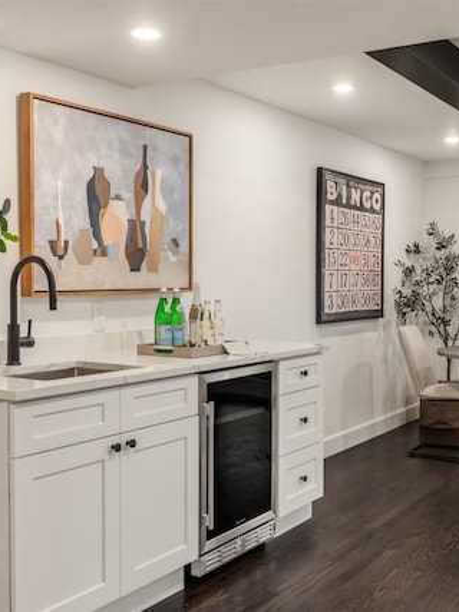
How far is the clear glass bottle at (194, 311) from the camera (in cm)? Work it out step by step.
Endpoints: (195, 285), (194, 346)
True span ≈ 26.6 cm
Span in pixels = sqrt((195 - 194)^2 + (346 - 285)^2) = 61 px
Focal length ≈ 760 px
Depth = focal length * true span / span in pixels = 760 * 26.6 / 61 = 331.4 cm
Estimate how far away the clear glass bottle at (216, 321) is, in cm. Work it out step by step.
Endpoints: (215, 299), (219, 343)
True span ≈ 19.9 cm
Span in pixels = sqrt((219 - 215)^2 + (343 - 299)^2) = 44 px
Depth = focal length * true span / span in pixels = 760 * 19.9 / 44 = 343.7 cm
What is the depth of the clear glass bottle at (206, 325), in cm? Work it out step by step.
Endpoints: (206, 300), (207, 345)
True span ≈ 19.8 cm
Span in pixels = sqrt((207 - 206)^2 + (345 - 300)^2) = 45 px
Depth = focal length * true span / span in pixels = 760 * 19.8 / 45 = 334.4 cm
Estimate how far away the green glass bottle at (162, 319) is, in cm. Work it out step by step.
Endpoints: (162, 289), (163, 348)
True span ≈ 25.9 cm
Span in pixels = sqrt((163 - 162)^2 + (348 - 289)^2) = 59 px
Depth = focal length * true span / span in pixels = 760 * 25.9 / 59 = 333.6 cm
